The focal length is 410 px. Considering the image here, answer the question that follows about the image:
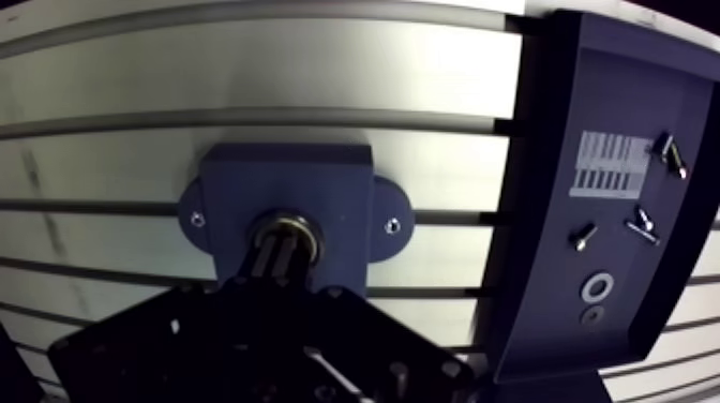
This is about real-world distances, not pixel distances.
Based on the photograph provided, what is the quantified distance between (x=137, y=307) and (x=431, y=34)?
156 millimetres

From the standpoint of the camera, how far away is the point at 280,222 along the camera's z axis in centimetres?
17.2

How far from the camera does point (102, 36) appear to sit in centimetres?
15.9

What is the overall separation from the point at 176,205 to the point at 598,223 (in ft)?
0.77

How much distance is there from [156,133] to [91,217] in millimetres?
75

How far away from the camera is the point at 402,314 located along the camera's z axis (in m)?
0.24

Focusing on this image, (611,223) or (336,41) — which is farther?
(611,223)

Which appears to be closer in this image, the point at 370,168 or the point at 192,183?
the point at 370,168

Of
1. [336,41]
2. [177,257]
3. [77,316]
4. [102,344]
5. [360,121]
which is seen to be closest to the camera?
[102,344]

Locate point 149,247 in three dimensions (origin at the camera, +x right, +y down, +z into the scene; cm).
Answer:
(-12.0, 2.0, 21.7)

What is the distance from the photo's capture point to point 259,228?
0.569 ft

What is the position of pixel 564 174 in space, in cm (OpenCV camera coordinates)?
(10.5, -1.9, 18.8)

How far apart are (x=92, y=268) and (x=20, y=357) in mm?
194

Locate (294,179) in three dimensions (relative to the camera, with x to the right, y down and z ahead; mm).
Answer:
(-26, -14, 170)

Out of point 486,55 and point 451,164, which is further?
point 451,164

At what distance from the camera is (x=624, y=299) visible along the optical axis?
230 millimetres

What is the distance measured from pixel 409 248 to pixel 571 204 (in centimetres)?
9.1

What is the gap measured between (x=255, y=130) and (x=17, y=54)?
0.16 m

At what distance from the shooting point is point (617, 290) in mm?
227

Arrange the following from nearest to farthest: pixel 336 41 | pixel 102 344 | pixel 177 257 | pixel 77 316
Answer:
pixel 102 344, pixel 336 41, pixel 177 257, pixel 77 316

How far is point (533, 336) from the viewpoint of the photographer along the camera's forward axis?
0.24 metres

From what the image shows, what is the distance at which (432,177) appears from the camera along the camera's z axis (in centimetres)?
19.7

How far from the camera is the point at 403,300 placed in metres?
0.23
